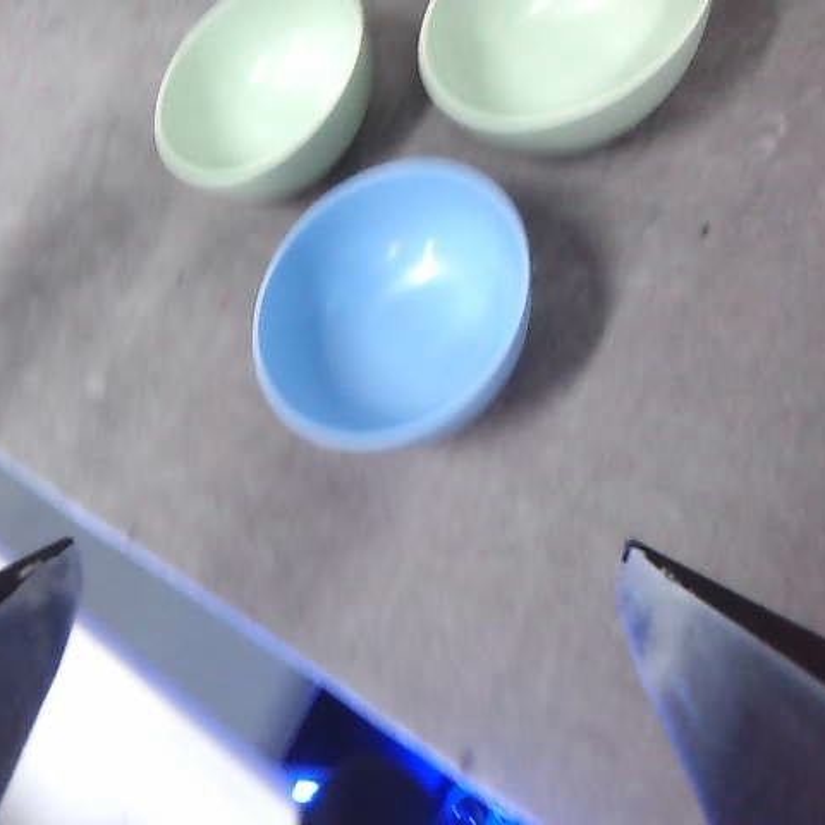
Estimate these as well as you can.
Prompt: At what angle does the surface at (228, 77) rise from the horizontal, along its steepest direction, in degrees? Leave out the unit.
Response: 61

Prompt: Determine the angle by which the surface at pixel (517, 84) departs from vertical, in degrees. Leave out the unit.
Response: 64

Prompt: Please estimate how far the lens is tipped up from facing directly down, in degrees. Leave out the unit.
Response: 29

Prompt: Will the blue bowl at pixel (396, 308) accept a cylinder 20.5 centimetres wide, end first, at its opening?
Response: no

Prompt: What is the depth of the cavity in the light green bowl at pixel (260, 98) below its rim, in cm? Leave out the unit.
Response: 5.2

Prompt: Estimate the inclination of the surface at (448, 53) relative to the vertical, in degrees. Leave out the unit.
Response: 26

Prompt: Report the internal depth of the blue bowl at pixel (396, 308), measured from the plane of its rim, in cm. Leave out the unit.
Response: 5.2

